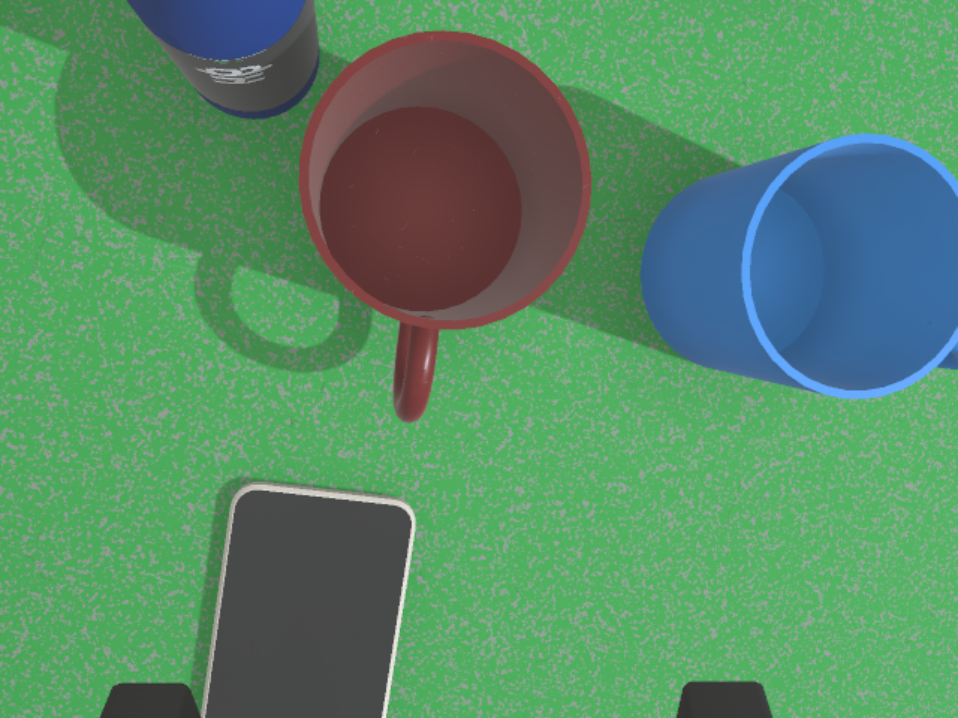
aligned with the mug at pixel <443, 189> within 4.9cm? Yes.
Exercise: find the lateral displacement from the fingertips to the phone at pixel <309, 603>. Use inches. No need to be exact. 3in left.
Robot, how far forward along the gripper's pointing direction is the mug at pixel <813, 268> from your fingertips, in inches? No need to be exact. 10in.
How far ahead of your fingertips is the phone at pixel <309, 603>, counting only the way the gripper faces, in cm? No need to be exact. 15cm.
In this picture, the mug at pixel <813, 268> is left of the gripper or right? Right.
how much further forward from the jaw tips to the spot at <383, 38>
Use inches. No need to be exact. 11in.
